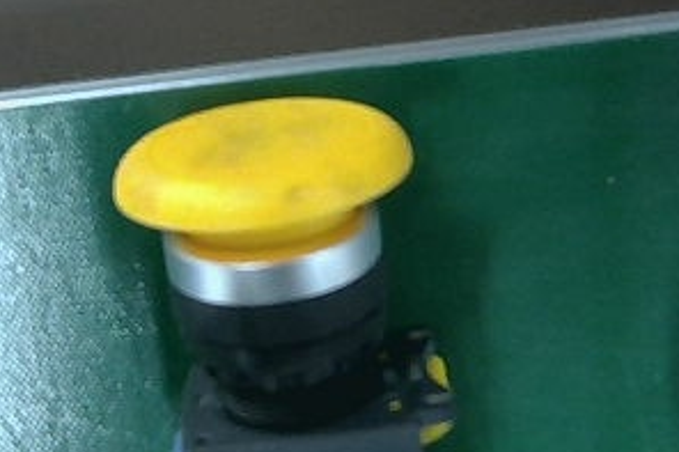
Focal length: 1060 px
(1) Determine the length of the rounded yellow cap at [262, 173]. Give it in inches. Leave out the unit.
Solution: 1.7
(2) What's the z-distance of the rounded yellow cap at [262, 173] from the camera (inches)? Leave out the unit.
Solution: 5.7
